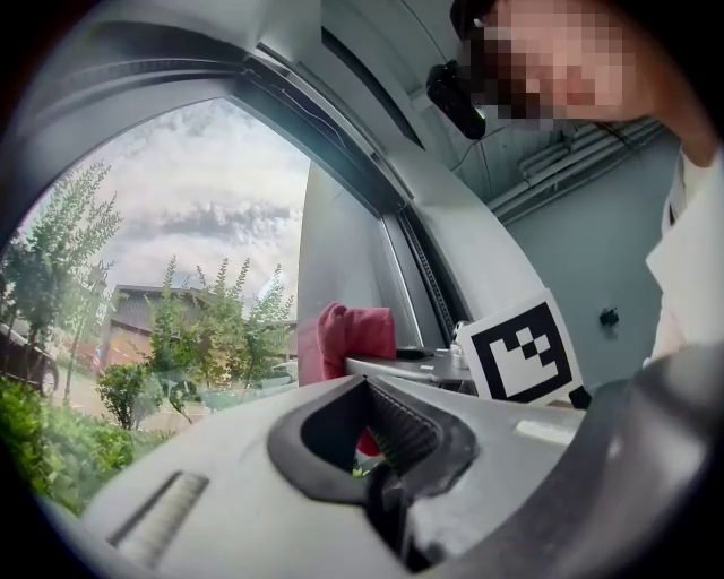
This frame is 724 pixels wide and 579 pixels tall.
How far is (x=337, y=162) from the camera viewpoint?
43.1 centimetres

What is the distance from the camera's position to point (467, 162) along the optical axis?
1310mm

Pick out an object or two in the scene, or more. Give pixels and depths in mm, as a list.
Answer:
- cloth (345, 339): 170 mm

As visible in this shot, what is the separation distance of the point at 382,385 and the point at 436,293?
393 millimetres

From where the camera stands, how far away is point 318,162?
0.443 m

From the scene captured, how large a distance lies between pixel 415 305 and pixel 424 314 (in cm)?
3.7

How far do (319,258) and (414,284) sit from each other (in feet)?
2.435

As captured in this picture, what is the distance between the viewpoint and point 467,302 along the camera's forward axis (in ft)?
1.415

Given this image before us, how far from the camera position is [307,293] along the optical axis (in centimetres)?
103.5

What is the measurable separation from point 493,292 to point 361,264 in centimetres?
51.9

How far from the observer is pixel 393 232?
58.7 cm

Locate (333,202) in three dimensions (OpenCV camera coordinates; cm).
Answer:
(-22.6, -65.4, 119.4)

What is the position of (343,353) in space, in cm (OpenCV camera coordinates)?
(-2.0, 6.5, 16.6)

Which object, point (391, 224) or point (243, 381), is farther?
point (243, 381)

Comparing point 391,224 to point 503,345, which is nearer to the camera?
point 503,345

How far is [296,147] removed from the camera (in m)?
0.397

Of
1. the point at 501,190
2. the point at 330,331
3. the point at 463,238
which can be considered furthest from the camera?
the point at 501,190

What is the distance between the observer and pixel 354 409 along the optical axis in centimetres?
8.8
